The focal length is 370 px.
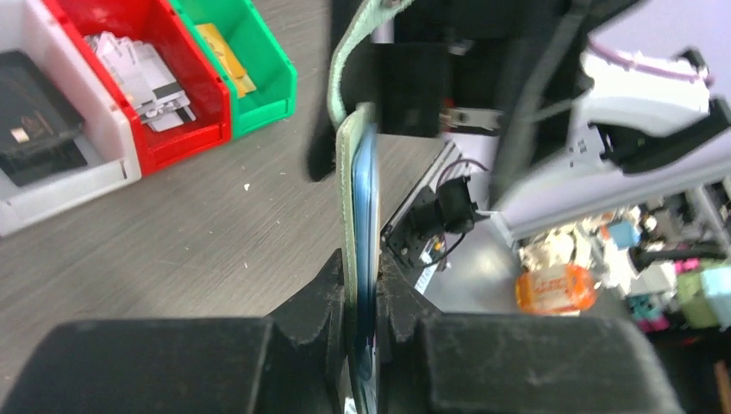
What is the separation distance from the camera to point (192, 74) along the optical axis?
1.437 feet

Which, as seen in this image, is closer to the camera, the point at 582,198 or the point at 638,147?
the point at 638,147

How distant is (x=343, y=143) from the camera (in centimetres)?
10.6

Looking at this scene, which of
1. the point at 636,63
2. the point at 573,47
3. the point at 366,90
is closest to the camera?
the point at 573,47

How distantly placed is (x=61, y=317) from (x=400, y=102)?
348 mm

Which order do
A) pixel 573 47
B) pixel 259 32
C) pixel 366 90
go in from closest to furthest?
1. pixel 573 47
2. pixel 366 90
3. pixel 259 32

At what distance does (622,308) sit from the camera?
4273mm

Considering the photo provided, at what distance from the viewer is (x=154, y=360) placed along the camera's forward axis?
3.2 cm

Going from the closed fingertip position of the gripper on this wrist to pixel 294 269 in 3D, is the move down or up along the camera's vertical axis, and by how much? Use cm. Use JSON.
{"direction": "down", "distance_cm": 6.3}

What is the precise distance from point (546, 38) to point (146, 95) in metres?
0.42

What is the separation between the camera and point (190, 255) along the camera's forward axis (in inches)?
16.45

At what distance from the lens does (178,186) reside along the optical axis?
434 millimetres

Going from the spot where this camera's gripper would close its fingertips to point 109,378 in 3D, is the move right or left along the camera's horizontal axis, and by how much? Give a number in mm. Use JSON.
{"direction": "left", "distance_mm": 19}

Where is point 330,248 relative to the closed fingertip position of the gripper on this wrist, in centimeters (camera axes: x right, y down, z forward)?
(-4.9, 4.1, 40.8)

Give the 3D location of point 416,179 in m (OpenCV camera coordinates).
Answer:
(0.107, -0.061, 0.774)

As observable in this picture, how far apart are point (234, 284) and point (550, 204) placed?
762mm

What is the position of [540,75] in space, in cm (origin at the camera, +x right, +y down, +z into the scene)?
(6.6, -5.0, 13.9)

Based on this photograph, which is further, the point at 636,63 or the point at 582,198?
the point at 582,198

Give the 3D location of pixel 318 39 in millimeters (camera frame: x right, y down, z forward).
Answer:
(-89, -325, 708)

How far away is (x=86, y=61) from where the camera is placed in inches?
13.25

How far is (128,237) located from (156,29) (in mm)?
245

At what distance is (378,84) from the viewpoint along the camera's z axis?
0.663 ft

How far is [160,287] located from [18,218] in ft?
0.44

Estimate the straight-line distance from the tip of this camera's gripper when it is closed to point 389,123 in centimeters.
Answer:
9.5

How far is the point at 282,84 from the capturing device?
1.738 feet

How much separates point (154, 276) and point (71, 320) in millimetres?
77

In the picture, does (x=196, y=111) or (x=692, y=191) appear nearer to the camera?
(x=196, y=111)
